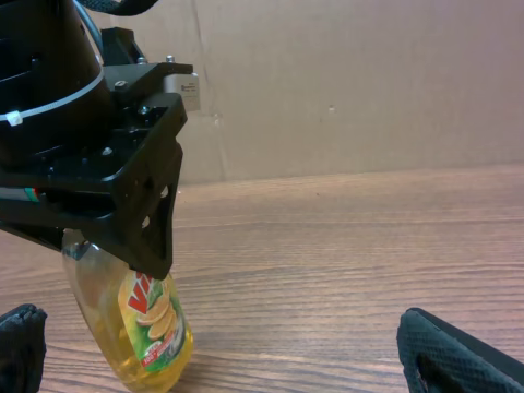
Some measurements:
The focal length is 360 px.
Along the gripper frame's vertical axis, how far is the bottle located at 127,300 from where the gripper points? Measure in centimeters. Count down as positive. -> 6.6
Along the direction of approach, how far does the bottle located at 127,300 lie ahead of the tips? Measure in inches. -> 3.3
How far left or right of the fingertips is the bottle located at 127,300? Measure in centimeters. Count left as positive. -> 5.8
